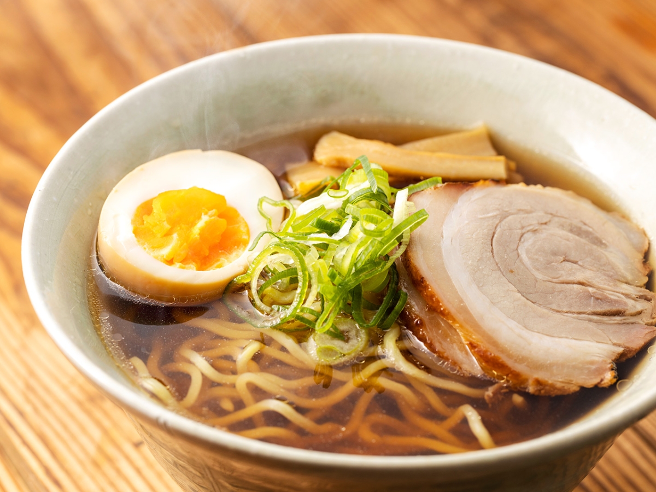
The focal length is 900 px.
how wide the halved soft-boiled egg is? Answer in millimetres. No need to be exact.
41

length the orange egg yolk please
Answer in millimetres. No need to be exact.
33

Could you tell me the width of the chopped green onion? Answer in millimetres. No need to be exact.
56

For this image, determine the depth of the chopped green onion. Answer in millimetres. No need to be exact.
234

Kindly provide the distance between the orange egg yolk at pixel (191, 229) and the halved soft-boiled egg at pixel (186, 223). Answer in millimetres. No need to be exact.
3

